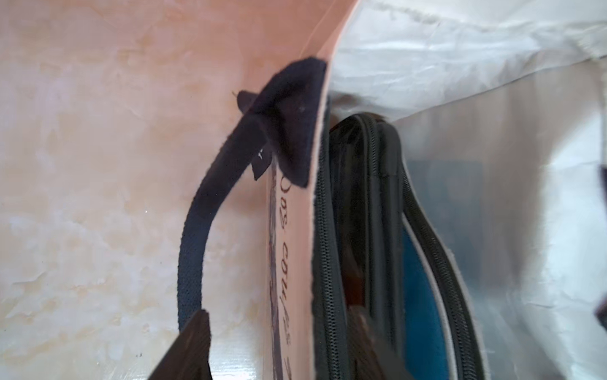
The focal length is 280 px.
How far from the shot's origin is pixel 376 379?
0.243 ft

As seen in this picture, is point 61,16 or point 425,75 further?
point 61,16

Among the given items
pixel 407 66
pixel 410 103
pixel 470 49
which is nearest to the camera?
pixel 470 49

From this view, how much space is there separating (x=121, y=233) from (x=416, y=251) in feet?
0.879

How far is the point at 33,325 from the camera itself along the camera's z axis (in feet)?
0.821

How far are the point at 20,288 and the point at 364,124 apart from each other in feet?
1.089

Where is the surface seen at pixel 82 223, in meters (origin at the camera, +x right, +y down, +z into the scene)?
(-0.218, 0.031, 0.263)

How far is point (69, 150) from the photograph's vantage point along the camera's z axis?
0.259 metres

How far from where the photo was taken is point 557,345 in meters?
0.180

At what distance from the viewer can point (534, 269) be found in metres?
0.177

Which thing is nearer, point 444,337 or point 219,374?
point 444,337

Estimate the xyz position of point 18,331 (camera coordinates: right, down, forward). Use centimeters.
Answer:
(-26.1, 12.1, 24.6)

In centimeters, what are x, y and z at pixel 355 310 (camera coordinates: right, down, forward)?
(1.6, 3.5, 9.7)

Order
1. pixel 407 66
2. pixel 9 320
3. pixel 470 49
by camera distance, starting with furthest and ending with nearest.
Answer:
pixel 9 320, pixel 407 66, pixel 470 49

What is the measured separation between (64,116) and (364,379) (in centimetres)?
33.2

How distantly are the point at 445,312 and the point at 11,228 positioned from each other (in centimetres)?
35.9

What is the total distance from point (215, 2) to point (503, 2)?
30.5 cm

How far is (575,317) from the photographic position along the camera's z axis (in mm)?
173

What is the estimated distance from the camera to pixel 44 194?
25.2 cm

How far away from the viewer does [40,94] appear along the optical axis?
0.250 meters

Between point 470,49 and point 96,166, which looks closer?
point 470,49

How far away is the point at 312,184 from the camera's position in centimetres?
8.0

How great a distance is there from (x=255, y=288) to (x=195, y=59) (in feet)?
0.817
